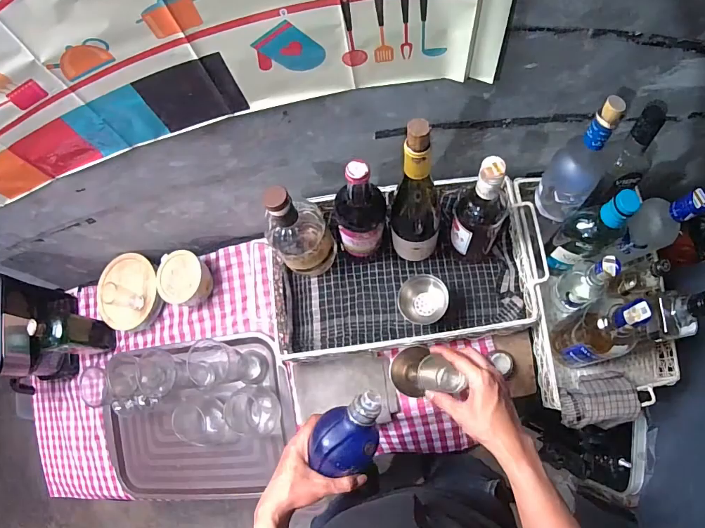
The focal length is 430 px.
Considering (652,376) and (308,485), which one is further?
(652,376)

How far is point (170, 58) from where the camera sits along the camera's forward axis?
0.37m

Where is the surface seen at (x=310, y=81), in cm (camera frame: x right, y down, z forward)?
(-5.0, -20.4, 45.3)

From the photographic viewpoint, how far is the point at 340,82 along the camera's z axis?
45.9cm

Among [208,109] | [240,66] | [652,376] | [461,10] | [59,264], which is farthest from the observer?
[59,264]

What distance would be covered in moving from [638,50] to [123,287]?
36.76 inches

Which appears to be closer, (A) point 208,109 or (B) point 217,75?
(B) point 217,75

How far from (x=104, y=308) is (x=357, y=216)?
1.909 feet

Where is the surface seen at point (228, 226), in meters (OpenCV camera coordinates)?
(-0.237, -0.074, 0.804)

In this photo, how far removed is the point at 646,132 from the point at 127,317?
0.95 meters

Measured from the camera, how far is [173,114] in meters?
0.46

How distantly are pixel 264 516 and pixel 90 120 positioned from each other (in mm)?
516

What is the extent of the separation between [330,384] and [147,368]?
38.1cm

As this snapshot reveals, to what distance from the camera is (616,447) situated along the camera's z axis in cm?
69.2

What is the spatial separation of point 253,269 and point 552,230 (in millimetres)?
542

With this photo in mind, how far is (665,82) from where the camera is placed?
44.1 centimetres

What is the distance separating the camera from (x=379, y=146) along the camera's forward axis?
1.992ft

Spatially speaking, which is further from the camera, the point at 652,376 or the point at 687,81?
the point at 652,376

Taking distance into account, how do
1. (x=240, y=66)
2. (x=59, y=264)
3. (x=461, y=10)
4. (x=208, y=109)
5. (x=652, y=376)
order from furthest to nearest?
(x=59, y=264)
(x=652, y=376)
(x=208, y=109)
(x=240, y=66)
(x=461, y=10)

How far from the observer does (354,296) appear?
73.6cm

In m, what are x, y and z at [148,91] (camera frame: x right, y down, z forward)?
(-0.227, -0.194, 0.414)

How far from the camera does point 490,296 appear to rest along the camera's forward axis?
701 millimetres

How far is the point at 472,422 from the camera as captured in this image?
1.552ft
